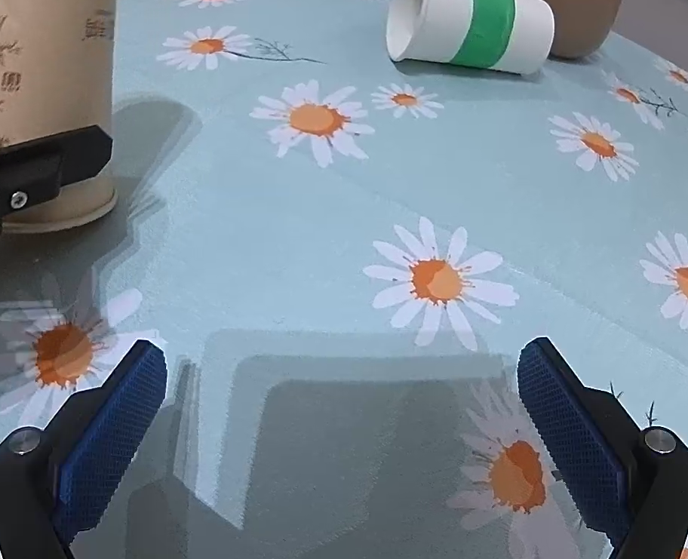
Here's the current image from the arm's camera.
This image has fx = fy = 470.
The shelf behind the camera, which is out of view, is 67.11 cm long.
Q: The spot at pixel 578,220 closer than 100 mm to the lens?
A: No.
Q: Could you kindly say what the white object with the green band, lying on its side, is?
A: It looks like a cup.
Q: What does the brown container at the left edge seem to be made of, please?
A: Paper or cardboard
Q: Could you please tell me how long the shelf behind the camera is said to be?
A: 67.11 cm
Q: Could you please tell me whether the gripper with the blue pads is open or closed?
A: The gripper is open.
